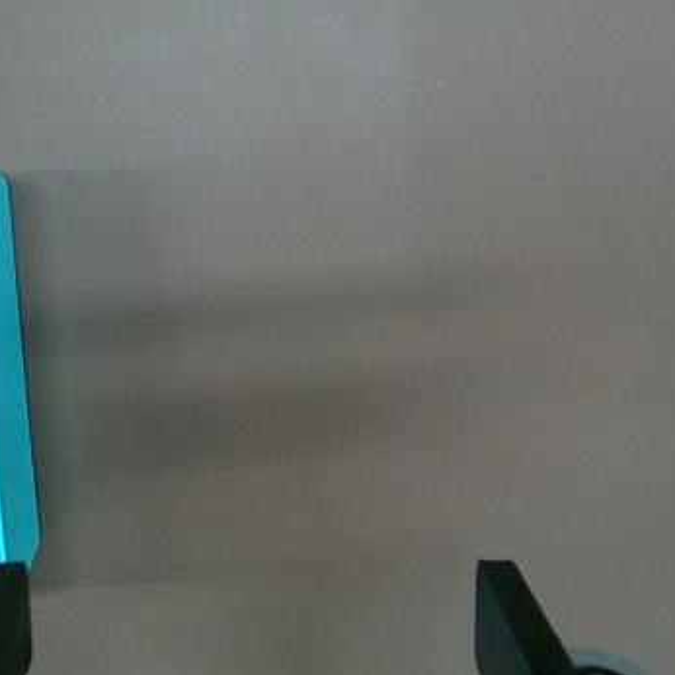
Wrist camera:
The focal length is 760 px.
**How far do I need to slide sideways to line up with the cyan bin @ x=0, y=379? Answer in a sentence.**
That's 19.1 cm left.

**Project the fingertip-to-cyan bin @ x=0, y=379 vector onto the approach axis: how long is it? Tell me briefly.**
Close to 33.6 cm.

